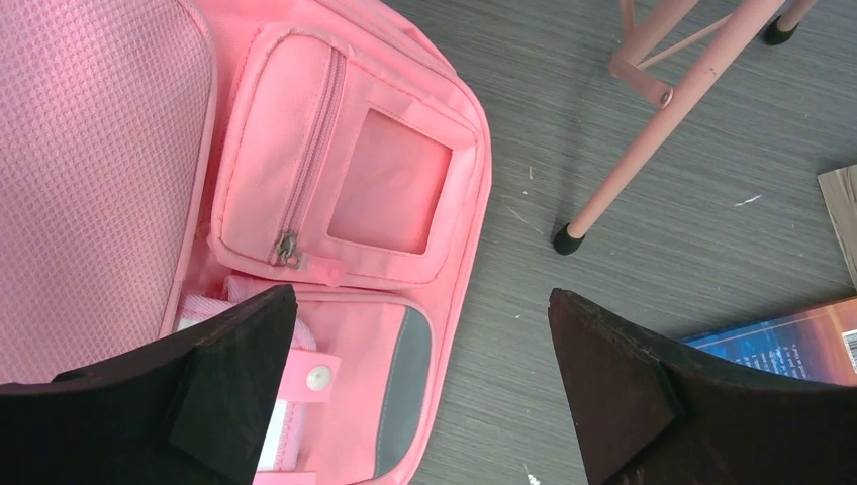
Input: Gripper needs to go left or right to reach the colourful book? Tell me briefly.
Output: Easy: right.
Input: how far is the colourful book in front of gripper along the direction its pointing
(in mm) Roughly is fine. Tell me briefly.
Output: 68 millimeters in the pointing direction.
